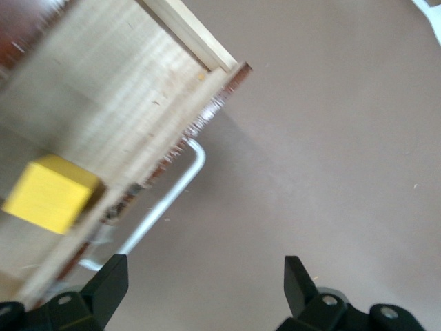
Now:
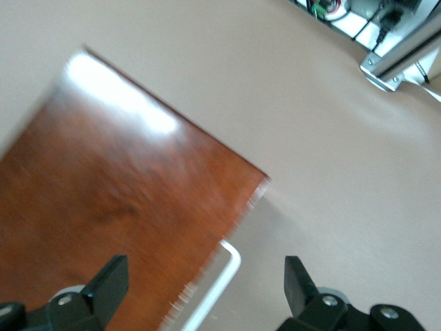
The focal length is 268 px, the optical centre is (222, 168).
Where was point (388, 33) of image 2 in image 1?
out of view
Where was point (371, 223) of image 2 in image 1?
[287, 94]
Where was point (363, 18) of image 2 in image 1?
out of view
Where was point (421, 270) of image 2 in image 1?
[325, 150]
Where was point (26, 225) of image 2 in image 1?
out of view
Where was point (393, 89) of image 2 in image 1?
out of view
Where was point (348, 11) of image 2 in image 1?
out of view
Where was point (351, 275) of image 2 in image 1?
[256, 148]
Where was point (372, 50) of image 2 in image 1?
out of view
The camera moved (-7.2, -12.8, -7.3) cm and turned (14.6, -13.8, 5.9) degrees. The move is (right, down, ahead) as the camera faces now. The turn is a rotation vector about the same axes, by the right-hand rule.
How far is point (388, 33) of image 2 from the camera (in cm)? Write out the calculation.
Same point in image 1: out of view, so can't triangulate
Depth ≈ 51.2 cm
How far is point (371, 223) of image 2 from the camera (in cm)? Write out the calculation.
Same point in image 1: (287, 94)
Lens distortion: small
Without the rotation = (287, 94) rotated by (-14.6, 13.8, -5.9) degrees = (352, 151)
Disparity in y = 151 - 223 = -72 px
Pixels from centre = 151 - 168 = -17 px
Depth = (focal length * move down - pixels from centre * move ahead) / disparity = (268 * (-12.8) - (-17) * (-7.3)) / (-72) = (-3430.4 - 124.1) / (-72) = -3554.5 / (-72) = 49.4 cm
